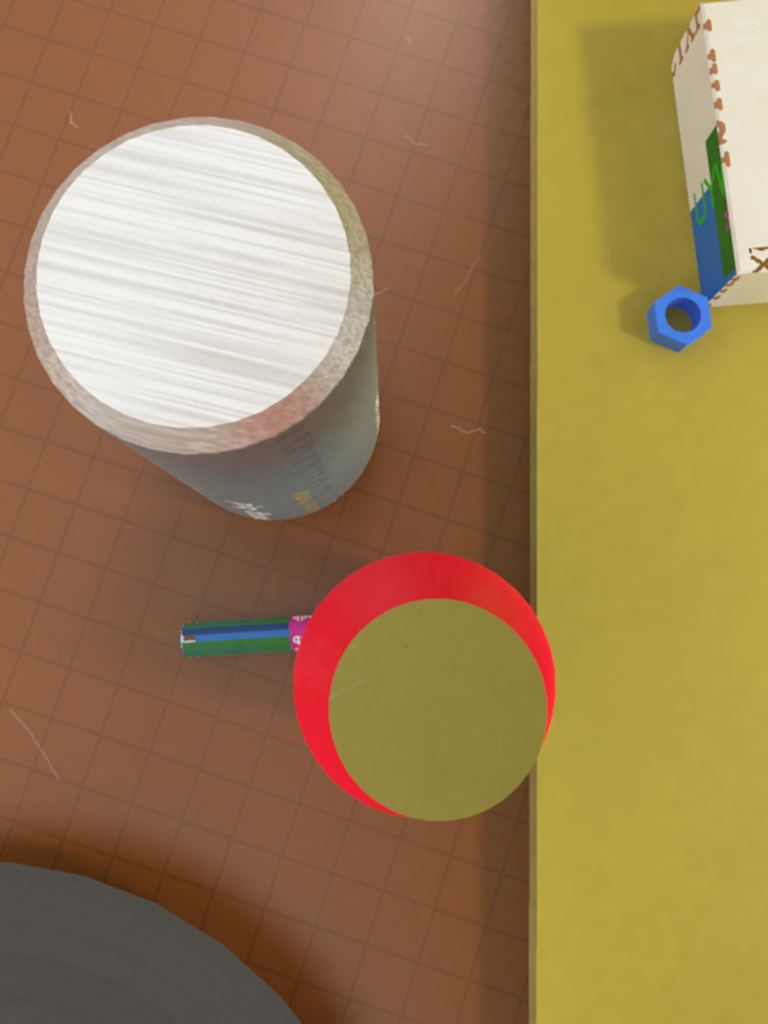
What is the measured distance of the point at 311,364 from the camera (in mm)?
162

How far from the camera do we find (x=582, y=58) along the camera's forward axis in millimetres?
285

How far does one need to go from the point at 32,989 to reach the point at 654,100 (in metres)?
0.33

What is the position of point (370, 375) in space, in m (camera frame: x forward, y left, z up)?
(0.201, 0.003, 0.031)

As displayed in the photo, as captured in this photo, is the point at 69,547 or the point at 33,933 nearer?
the point at 33,933

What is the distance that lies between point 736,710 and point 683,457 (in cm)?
7.6

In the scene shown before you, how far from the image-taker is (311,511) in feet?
0.90

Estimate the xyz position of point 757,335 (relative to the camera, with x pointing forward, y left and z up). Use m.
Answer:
(0.274, -0.115, 0.054)

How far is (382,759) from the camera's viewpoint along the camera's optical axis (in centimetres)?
12.2

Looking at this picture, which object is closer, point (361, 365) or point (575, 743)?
point (361, 365)

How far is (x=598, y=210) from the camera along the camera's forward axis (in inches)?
10.97

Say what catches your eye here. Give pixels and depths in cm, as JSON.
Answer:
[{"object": "battery", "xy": [242, 636], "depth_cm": 26.7}, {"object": "can", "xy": [213, 312], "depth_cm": 16.3}]

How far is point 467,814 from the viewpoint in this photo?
4.75 inches

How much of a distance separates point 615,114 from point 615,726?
190mm

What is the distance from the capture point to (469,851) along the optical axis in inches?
10.61

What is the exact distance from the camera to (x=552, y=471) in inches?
10.59

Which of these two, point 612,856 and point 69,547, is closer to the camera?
point 612,856

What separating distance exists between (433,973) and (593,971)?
47 mm
